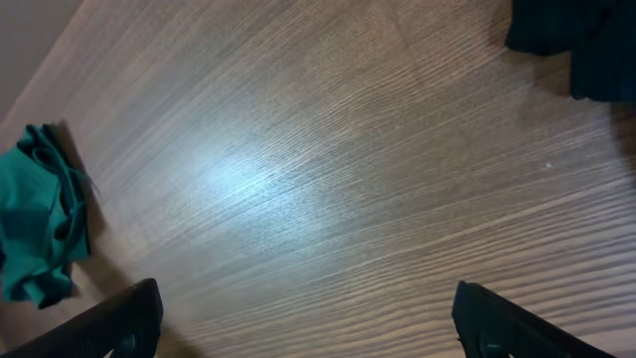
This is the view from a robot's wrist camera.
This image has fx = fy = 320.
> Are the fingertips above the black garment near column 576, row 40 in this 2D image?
no
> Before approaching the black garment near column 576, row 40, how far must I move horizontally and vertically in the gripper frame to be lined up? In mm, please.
right: 167; up: 67
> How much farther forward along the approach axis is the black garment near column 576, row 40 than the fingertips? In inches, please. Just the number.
6.0
